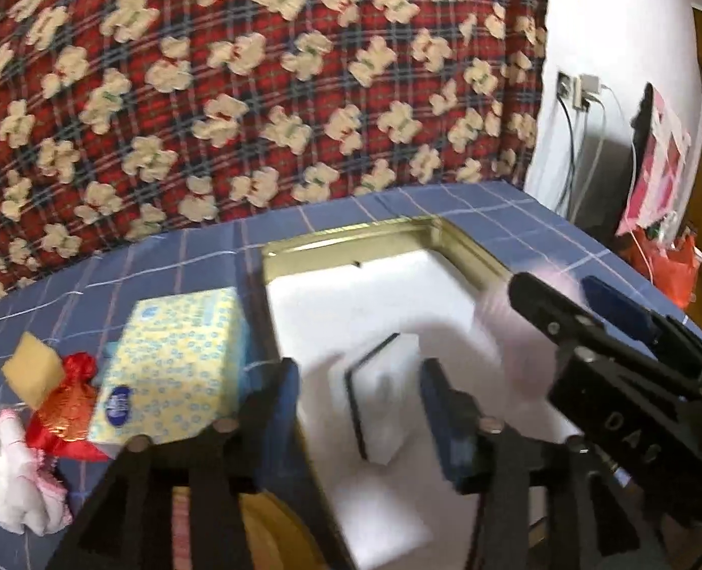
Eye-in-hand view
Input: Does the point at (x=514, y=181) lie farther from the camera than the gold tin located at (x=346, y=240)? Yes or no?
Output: Yes.
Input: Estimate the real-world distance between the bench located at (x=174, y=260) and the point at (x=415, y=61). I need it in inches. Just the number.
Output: 18.3
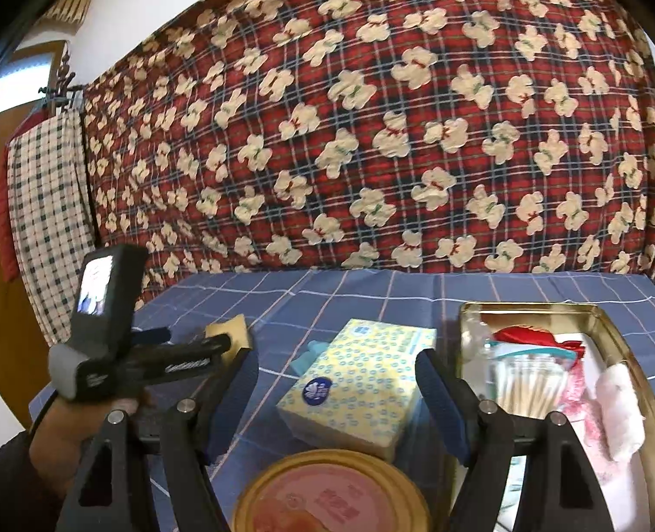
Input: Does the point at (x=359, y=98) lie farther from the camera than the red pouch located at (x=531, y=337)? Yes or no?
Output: Yes.
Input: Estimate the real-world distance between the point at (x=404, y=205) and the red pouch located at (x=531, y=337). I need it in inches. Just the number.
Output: 12.0
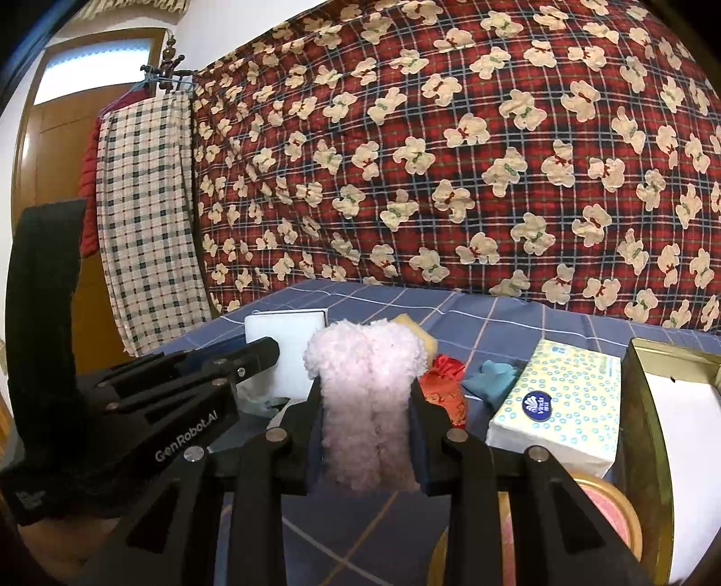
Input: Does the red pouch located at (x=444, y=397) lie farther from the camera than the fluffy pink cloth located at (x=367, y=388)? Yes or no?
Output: Yes.
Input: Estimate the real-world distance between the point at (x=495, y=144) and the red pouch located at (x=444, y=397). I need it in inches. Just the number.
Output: 15.1
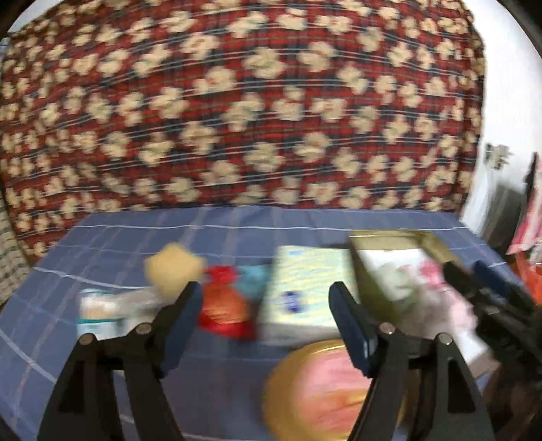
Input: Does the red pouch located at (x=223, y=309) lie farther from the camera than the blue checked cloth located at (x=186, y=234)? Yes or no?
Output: No.
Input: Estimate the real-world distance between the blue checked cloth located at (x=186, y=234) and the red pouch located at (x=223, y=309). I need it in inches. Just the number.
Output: 9.0
